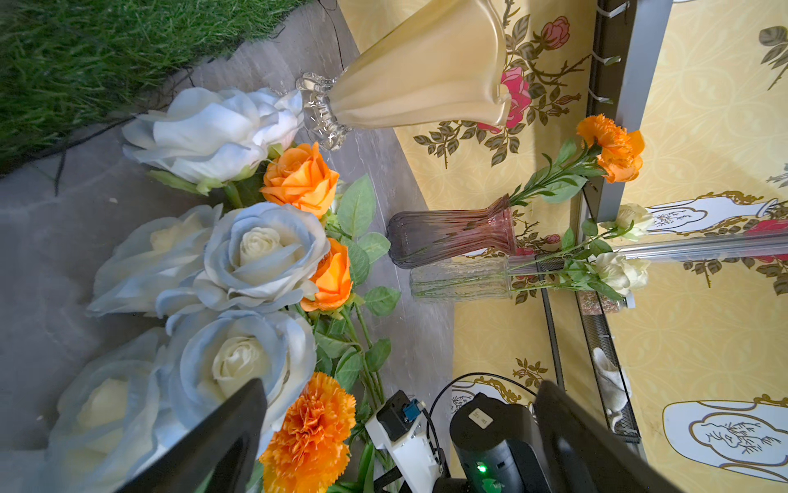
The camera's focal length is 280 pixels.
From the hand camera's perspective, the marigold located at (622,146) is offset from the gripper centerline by 3.5 cm up.
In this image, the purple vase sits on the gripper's right.
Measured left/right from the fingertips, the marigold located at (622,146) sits 25.8 cm to the right.
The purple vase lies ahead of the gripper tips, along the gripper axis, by 37.2 cm.
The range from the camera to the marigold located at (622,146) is 31.2 cm.
